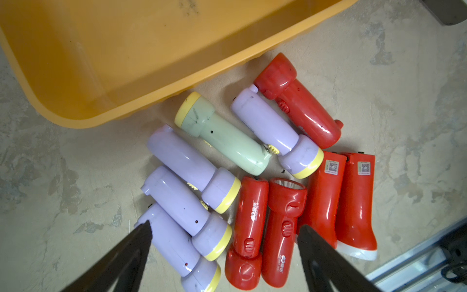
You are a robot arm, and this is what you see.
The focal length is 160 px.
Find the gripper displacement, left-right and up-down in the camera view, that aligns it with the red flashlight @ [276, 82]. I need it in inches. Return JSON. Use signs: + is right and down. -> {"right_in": 2.2, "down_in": -2.4}
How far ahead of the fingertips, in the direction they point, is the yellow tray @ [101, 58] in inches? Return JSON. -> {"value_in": 6.8}
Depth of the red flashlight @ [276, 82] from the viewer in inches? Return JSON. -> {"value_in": 7.3}
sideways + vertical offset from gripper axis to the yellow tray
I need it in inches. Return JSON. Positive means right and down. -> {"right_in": -6.4, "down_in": -3.3}
